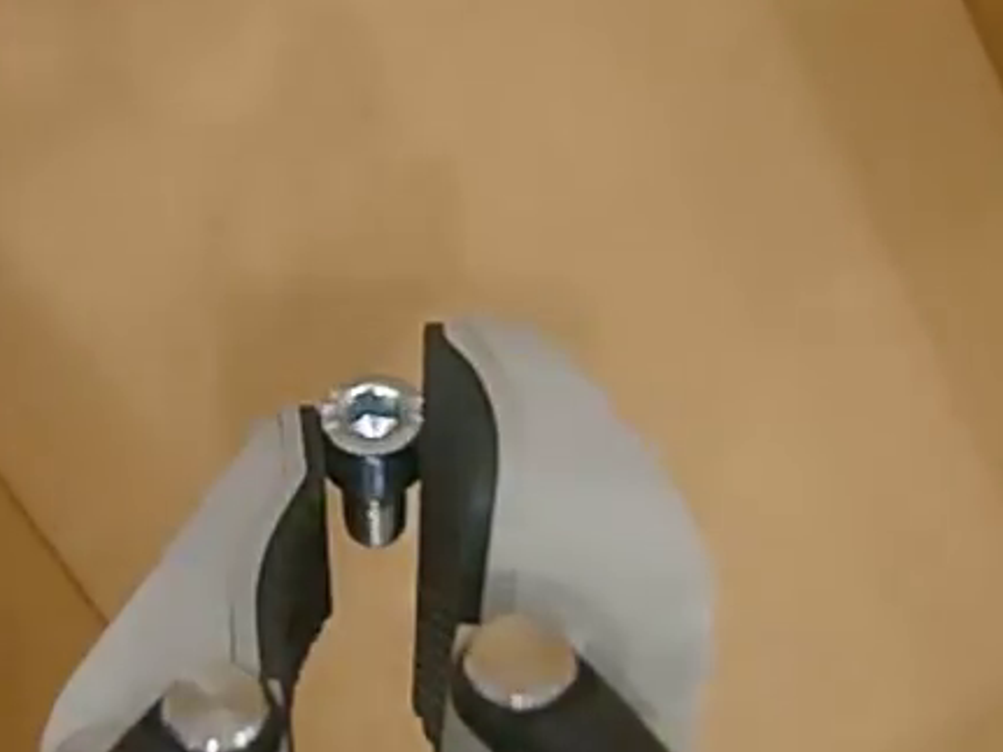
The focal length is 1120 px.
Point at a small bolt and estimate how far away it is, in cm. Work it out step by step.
Pixel: (375, 497)
Opposite edges: (366, 380), (366, 548)
Span in the image = 548 - 380 = 168 px
True span ≈ 1.9 cm
Distance = focal length · true span / span in the image = 1120 · 1.9 / 168 = 12.7 cm
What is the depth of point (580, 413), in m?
0.112
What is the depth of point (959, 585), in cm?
22.7
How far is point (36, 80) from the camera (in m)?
0.196
